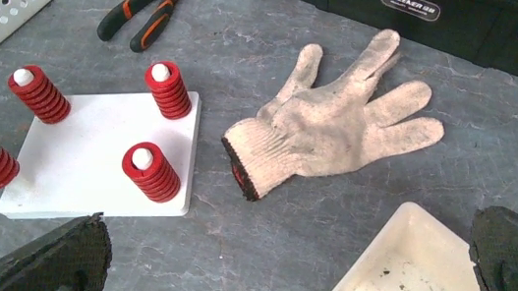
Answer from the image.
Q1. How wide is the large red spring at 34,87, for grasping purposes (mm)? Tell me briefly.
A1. Best guess: 29mm.

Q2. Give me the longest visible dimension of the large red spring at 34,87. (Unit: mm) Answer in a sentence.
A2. It measures roughly 61mm.

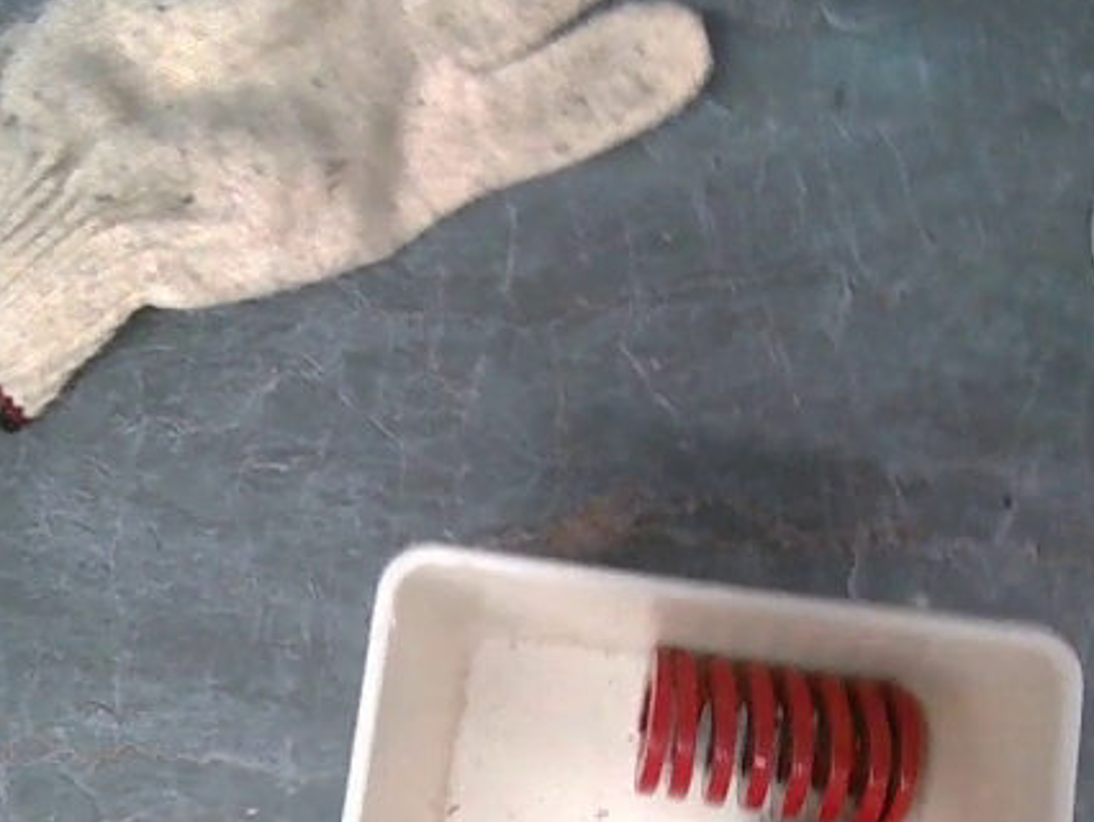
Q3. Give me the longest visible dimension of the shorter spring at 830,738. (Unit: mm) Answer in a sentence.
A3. It measures roughly 53mm.

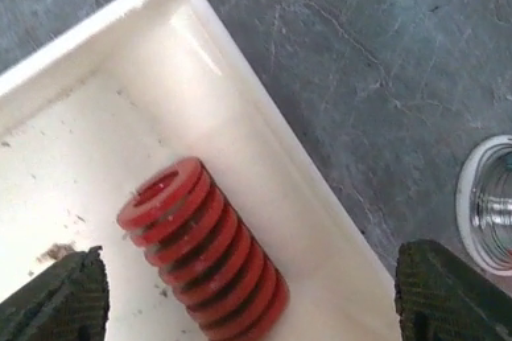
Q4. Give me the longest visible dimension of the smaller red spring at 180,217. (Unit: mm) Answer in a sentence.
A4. It measures roughly 56mm.

